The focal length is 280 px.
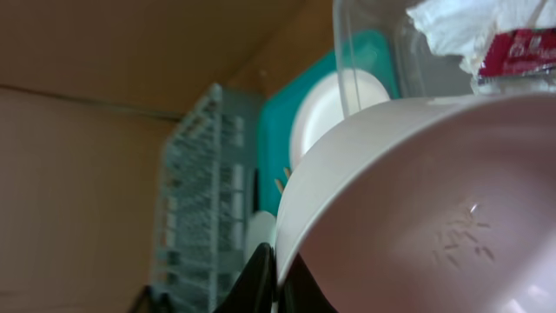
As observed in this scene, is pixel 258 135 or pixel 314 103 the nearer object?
pixel 314 103

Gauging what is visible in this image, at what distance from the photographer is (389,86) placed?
0.320 m

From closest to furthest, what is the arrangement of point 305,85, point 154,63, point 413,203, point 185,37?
point 413,203 → point 305,85 → point 185,37 → point 154,63

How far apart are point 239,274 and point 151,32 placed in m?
0.529

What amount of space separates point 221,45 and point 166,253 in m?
0.619

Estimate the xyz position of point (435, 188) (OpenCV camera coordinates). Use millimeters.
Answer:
(73, 15, 128)

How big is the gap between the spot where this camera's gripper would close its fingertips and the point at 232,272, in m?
0.417

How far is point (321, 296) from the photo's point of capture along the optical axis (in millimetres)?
61

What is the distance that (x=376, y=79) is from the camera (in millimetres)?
331

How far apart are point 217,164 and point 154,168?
2.165 feet

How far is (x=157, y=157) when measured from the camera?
1.082m

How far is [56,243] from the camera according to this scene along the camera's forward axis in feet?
2.797

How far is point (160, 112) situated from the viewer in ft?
3.566

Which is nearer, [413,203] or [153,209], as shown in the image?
[413,203]

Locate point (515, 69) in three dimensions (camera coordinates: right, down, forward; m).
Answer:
(0.166, -0.059, 0.194)

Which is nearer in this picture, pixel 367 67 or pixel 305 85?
pixel 367 67

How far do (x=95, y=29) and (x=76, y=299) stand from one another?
779 millimetres

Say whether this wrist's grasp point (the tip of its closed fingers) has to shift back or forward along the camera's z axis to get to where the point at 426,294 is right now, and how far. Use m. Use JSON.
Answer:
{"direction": "forward", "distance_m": 0.042}

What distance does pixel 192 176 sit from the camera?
801mm

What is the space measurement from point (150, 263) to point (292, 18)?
89.9 centimetres

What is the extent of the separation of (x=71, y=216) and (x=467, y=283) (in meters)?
1.067

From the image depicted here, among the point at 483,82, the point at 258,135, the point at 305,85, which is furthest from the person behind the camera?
the point at 258,135

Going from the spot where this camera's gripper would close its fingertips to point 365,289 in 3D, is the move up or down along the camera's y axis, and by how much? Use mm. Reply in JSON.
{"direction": "down", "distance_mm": 31}

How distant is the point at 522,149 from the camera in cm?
10.8

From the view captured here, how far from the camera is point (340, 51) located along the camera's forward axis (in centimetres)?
27.2

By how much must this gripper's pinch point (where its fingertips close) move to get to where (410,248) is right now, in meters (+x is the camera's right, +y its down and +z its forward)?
(0.068, 0.012, 0.046)

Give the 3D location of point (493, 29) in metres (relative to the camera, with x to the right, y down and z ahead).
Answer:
(0.177, -0.102, 0.227)
